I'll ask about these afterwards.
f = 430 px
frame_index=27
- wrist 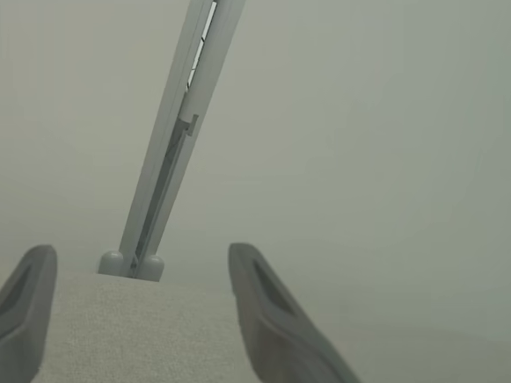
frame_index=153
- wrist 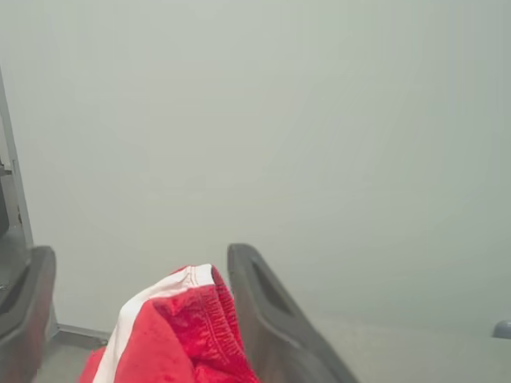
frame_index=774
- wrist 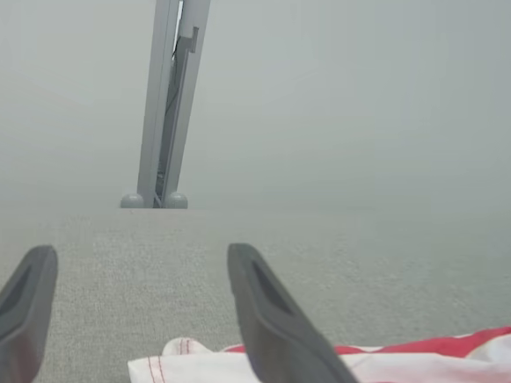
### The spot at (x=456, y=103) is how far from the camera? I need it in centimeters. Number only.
81

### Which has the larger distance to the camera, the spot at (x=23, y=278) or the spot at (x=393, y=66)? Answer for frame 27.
spot at (x=393, y=66)

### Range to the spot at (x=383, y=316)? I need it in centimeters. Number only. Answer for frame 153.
82

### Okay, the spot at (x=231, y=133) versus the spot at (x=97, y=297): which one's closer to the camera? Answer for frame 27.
spot at (x=97, y=297)

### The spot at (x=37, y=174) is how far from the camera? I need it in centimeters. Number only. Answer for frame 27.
61

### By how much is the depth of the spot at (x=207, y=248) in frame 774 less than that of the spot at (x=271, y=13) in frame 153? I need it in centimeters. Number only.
35

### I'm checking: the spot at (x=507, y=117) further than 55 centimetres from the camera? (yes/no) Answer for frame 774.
Yes.

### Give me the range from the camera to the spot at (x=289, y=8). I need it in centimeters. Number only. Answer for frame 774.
65

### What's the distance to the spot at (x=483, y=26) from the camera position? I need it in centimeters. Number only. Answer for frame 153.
68

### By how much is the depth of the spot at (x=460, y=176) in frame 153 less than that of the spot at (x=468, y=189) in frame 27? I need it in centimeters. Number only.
16

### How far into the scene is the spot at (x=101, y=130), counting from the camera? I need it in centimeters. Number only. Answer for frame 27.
62

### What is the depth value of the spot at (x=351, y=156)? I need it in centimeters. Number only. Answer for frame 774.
80

